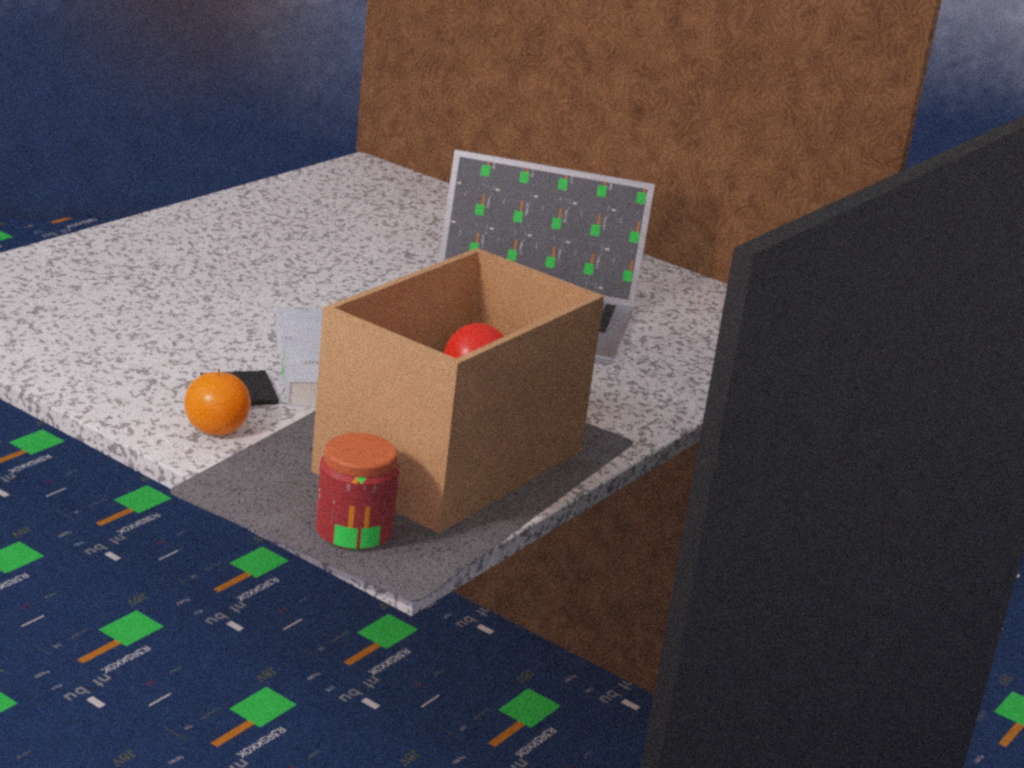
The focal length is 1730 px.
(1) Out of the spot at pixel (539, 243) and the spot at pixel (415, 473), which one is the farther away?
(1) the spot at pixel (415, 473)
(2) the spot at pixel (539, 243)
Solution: 2
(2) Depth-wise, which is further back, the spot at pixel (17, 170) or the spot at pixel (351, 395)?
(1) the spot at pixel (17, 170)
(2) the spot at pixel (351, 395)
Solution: 1
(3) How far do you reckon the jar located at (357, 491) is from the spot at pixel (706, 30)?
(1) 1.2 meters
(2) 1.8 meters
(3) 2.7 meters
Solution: 1
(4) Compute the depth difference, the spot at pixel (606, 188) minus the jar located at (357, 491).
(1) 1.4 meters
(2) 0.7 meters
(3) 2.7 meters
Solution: 2
